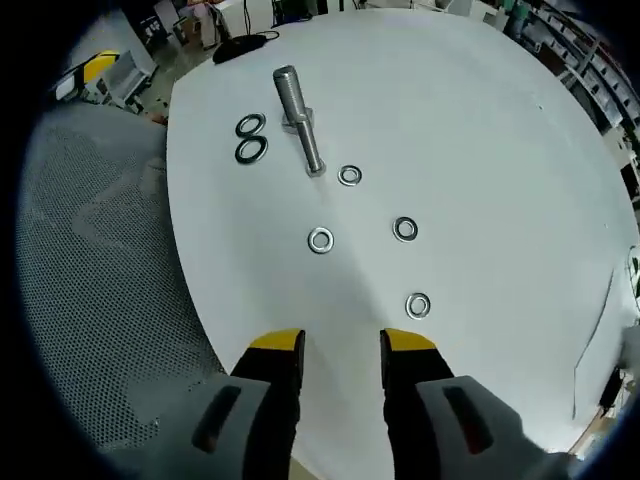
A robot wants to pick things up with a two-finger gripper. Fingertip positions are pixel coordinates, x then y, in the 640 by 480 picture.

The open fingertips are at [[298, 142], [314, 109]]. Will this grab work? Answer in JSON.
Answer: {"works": false, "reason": "finger_hits_object"}

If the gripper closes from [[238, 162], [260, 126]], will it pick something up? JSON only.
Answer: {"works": false, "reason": "misses"}

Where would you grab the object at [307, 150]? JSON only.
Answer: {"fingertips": [[290, 158], [329, 142]]}

